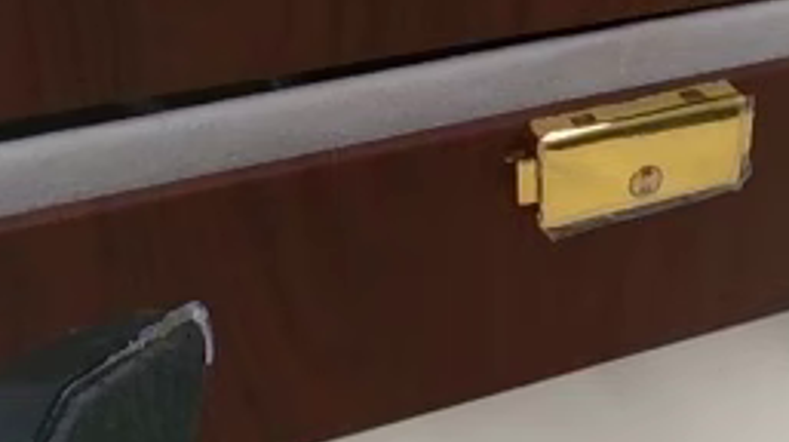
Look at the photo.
Which side should I shove the gold clasp from, left or right, so it slides out of the frame across the closer side edge?
(1) right (2) left
=> (2) left
If the left and right halves of the photo were swapped, would the gold clasp end up in the left half?
(1) no (2) yes
=> (2) yes
